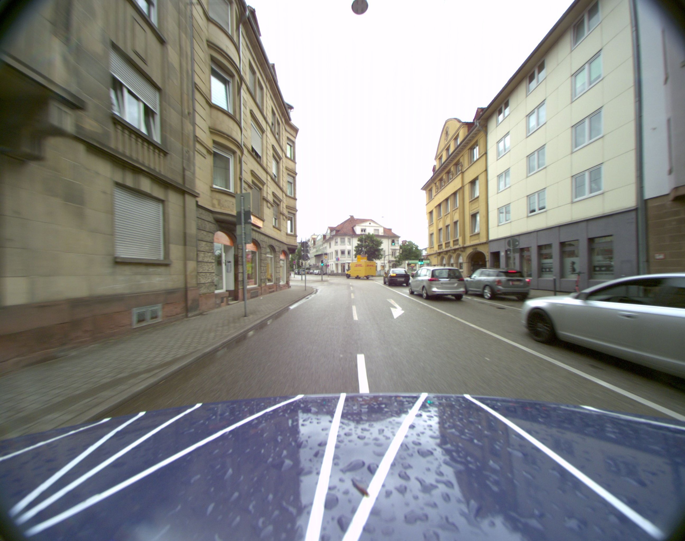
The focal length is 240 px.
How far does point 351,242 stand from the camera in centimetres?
6716

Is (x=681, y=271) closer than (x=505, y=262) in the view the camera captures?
Yes

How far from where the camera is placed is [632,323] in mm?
3225

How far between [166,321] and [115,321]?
150 cm

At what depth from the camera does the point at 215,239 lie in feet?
32.1

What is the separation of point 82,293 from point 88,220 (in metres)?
1.49

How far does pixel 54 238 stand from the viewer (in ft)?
13.6

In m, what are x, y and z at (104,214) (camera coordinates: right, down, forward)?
(-5.20, -1.28, 5.23)

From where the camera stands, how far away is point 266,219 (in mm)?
15186

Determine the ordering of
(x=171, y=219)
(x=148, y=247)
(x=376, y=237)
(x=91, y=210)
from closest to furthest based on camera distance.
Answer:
(x=91, y=210), (x=148, y=247), (x=171, y=219), (x=376, y=237)

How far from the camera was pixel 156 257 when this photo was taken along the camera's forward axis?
22.3ft

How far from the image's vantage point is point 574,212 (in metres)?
12.4

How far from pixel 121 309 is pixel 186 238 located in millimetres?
2915

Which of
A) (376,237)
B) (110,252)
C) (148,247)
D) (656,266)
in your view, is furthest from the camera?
(376,237)

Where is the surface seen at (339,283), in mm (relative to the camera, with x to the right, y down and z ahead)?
(-445, 1200, 26983)

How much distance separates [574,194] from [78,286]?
1921 centimetres

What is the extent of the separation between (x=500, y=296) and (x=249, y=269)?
41.9 feet

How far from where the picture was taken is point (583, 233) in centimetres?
1192

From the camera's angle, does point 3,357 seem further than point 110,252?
No

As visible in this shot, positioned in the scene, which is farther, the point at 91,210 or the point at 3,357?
the point at 91,210

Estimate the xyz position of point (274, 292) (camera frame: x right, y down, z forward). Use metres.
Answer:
(-4.78, 1.32, 16.60)

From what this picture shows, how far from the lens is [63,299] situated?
14.4 ft

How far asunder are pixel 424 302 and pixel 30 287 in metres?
11.8
